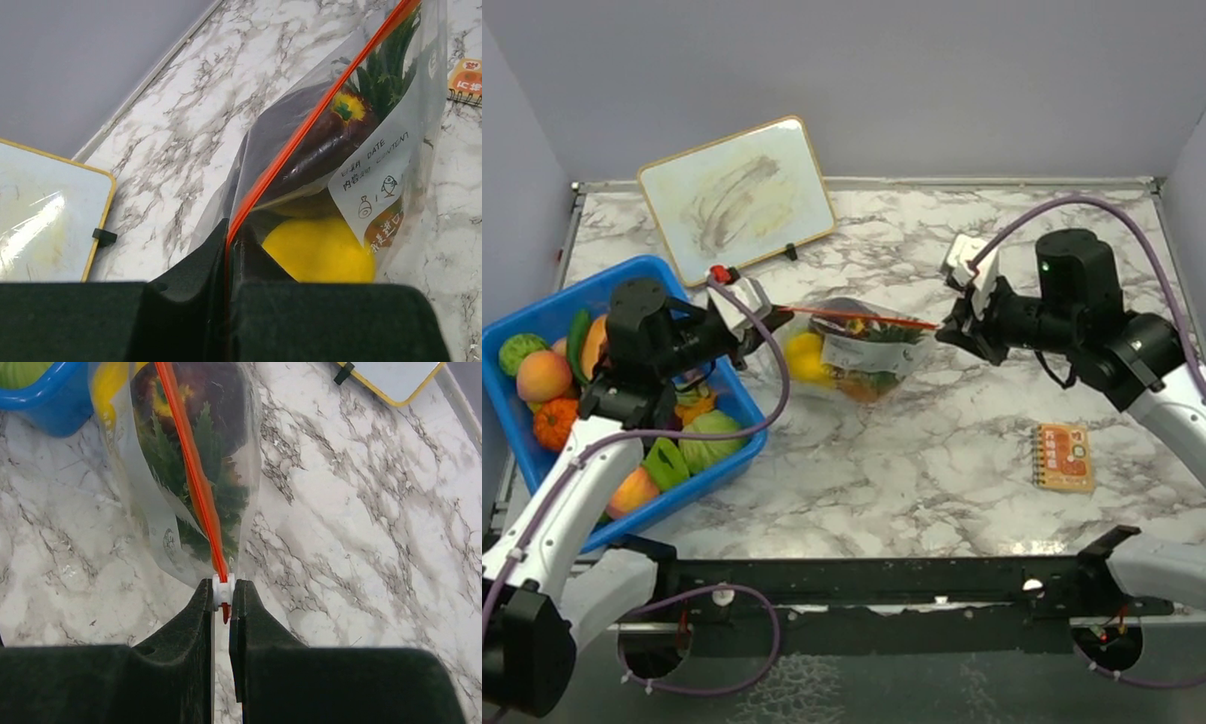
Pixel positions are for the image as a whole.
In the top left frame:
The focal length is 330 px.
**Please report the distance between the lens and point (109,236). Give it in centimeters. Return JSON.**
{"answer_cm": 45}

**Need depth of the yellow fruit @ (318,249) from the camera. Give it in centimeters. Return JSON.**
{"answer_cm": 17}

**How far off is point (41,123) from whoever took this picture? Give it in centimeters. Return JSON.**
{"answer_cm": 55}

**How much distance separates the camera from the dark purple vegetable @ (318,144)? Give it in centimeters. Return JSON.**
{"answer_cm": 15}

